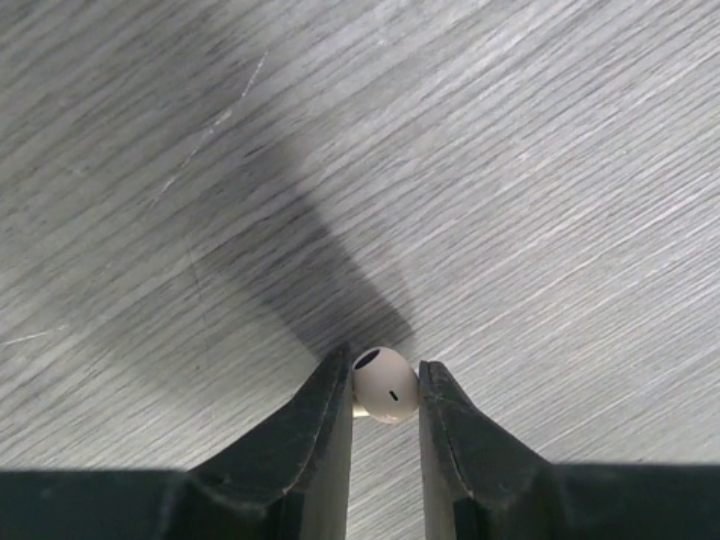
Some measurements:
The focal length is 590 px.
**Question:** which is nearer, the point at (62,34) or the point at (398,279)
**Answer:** The point at (62,34).

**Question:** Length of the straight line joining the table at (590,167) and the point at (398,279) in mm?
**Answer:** 51 millimetres.

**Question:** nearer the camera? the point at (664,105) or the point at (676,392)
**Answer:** The point at (664,105).

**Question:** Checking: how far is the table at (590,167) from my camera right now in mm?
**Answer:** 135 millimetres.

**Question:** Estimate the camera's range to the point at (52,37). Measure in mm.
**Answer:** 94 millimetres.

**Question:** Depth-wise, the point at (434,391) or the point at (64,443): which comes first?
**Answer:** The point at (434,391).

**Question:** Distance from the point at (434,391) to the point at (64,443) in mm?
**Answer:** 90 millimetres.

